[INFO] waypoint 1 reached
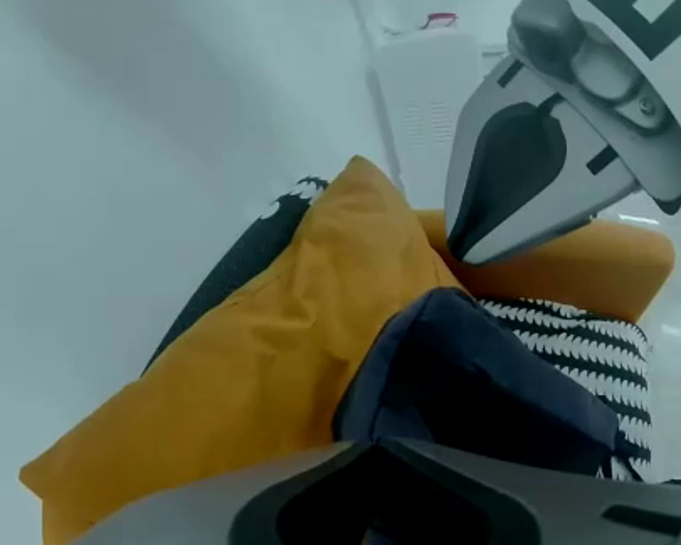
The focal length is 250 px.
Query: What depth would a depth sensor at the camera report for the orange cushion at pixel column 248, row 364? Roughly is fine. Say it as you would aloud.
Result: six inches
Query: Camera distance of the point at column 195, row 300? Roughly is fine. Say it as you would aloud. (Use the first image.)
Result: twelve inches
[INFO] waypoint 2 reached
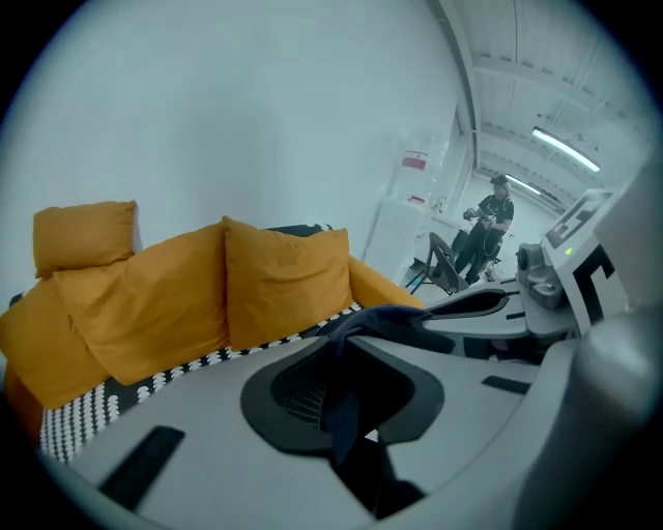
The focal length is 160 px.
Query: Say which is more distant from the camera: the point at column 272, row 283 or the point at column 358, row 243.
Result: the point at column 358, row 243
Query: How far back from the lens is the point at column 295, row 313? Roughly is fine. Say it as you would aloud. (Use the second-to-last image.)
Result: eight inches
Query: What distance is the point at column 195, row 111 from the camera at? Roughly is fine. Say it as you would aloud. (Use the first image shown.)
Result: twelve inches
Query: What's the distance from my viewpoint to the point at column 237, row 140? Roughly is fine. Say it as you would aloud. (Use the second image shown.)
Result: fourteen inches
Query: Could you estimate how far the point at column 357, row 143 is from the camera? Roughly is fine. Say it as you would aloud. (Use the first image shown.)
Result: twenty-four inches
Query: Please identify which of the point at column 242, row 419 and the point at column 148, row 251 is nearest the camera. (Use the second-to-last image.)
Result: the point at column 242, row 419
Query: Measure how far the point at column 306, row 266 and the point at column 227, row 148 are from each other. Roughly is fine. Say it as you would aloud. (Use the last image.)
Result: eighteen inches
